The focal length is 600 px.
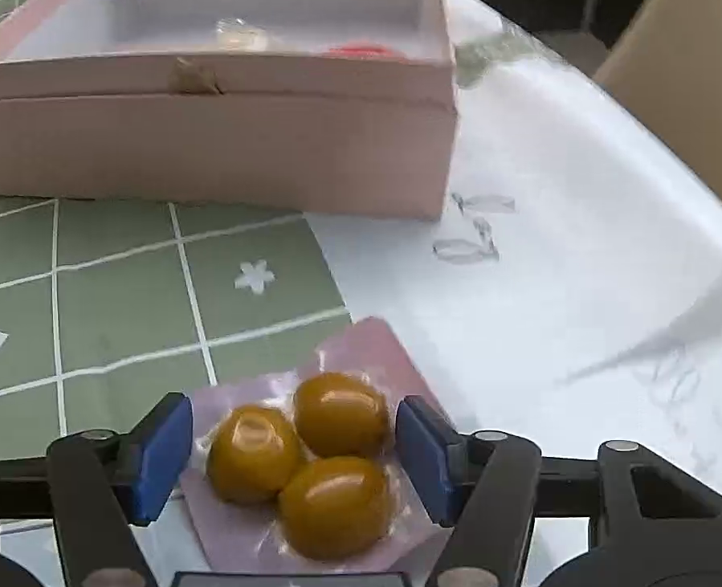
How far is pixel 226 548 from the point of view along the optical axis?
14.4 centimetres

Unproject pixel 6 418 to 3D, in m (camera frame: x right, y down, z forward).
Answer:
(-0.113, 0.042, 0.167)

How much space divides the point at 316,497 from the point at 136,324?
0.332ft

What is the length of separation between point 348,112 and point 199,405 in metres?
0.110

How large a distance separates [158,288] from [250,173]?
0.056 metres

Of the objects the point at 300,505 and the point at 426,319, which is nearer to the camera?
the point at 300,505

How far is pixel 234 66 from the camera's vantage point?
0.626ft

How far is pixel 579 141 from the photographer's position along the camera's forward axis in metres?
0.263

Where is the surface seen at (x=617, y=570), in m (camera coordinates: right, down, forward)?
(0.030, 0.032, 0.060)

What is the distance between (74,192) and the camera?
23.4 centimetres

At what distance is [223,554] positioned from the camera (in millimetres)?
143

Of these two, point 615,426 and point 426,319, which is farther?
point 426,319

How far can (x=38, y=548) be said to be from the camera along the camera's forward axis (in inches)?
5.54

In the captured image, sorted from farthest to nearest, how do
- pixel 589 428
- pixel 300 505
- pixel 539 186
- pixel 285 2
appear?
pixel 285 2
pixel 539 186
pixel 589 428
pixel 300 505

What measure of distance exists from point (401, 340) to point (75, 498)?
0.138 meters

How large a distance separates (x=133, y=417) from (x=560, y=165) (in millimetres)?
206

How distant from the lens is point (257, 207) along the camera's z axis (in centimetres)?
23.5

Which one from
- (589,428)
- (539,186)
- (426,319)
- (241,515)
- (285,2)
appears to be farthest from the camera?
(285,2)

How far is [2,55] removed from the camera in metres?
0.220

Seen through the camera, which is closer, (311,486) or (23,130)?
(311,486)

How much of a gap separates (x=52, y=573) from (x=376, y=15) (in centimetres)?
34.8

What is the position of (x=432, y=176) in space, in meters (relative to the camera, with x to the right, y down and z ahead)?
(0.027, -0.043, 0.219)

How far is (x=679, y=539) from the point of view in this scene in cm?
6.4
